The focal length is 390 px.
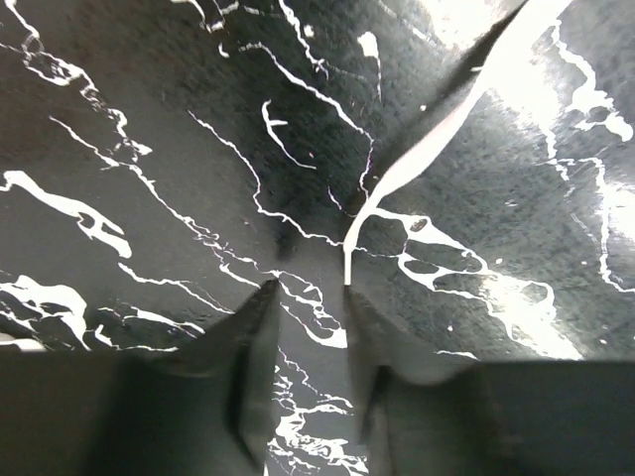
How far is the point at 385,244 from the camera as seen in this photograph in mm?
153

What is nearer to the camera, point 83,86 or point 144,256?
point 83,86

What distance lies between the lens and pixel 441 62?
11.7 centimetres

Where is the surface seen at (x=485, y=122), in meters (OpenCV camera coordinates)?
(0.055, -0.039, 0.126)

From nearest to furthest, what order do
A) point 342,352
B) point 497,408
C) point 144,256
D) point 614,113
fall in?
1. point 497,408
2. point 614,113
3. point 144,256
4. point 342,352

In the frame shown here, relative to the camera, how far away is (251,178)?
0.140 metres

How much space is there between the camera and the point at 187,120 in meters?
0.130

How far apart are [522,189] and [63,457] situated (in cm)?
14.7

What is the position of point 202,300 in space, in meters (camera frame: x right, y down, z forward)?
(-0.052, 0.026, 0.172)

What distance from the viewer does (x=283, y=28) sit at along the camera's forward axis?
0.374 feet

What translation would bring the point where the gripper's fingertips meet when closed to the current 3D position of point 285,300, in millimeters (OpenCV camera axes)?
(-13, 7, 21)

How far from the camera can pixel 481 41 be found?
0.113 metres

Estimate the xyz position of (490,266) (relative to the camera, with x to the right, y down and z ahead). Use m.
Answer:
(0.069, 0.010, 0.156)

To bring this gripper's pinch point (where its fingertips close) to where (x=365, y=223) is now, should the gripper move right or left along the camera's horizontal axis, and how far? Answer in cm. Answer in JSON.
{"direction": "right", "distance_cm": 2.0}

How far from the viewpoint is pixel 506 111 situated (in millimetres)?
124

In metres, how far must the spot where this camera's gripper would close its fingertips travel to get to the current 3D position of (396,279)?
0.036

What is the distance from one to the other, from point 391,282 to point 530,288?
0.058 metres

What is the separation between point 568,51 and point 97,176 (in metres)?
0.162

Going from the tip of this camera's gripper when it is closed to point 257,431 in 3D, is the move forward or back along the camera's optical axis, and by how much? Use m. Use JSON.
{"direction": "back", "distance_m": 0.059}

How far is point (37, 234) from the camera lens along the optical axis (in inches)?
6.18

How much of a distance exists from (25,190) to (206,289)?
0.078 meters

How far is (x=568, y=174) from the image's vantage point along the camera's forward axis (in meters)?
0.134

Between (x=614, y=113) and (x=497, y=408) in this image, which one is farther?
(x=614, y=113)

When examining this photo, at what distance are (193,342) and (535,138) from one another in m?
0.122

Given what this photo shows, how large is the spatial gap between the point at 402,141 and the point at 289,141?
38mm

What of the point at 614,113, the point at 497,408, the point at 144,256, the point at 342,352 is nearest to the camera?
the point at 497,408

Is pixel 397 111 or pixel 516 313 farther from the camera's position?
pixel 516 313
